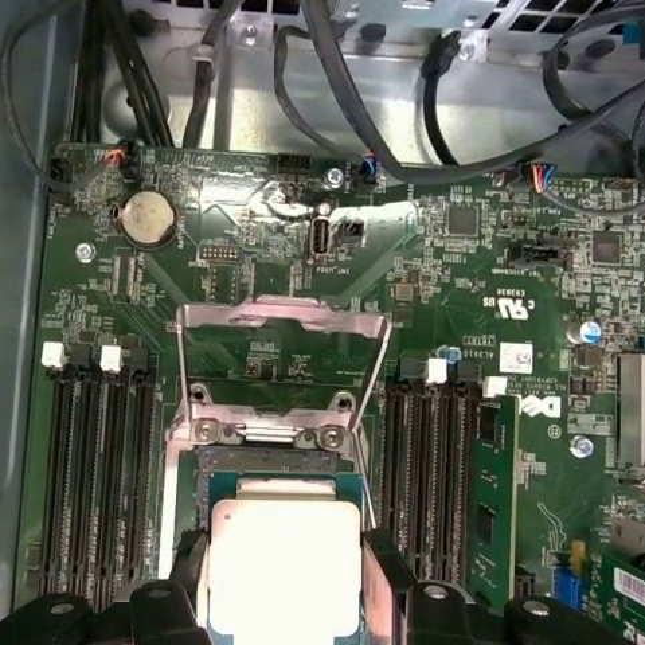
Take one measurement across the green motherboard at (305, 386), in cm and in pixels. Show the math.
Physical size ~ 22.5 cm
Edges: (33, 373), (619, 402)
Apparent size = sqrt((619 - 33)**2 + (402 - 373)**2) = 587 px
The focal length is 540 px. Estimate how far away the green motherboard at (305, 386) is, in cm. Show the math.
Depth = focal length * physical size / apparent size = 540 * 22.5 / 587 = 20.7 cm
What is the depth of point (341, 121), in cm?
22.6
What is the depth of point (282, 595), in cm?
14.9
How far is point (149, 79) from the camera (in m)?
0.22
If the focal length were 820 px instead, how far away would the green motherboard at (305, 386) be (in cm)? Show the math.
Depth = focal length * physical size / apparent size = 820 * 22.5 / 587 = 31.4 cm
